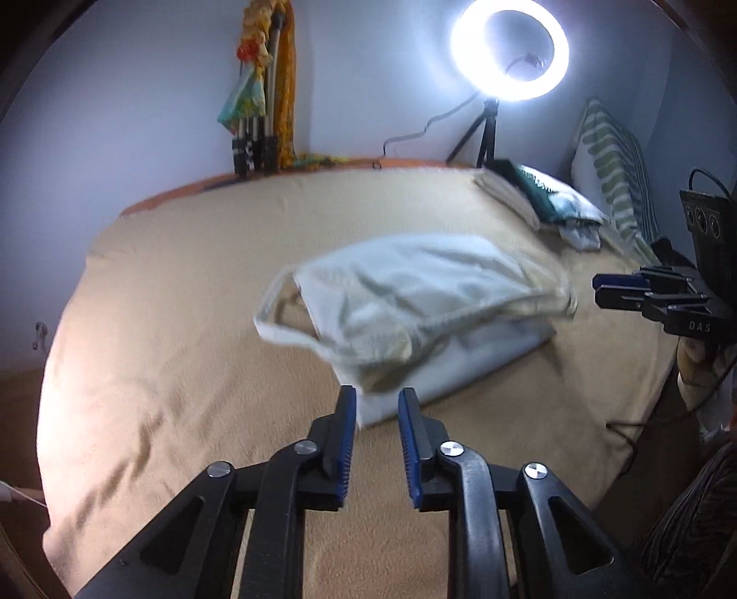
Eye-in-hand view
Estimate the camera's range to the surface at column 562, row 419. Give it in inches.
8 inches
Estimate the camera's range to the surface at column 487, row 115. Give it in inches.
19 inches
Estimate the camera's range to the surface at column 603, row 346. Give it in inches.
10 inches
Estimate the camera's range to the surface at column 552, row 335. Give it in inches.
10 inches
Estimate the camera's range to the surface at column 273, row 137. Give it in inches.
15 inches
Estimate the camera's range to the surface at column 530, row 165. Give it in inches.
28 inches
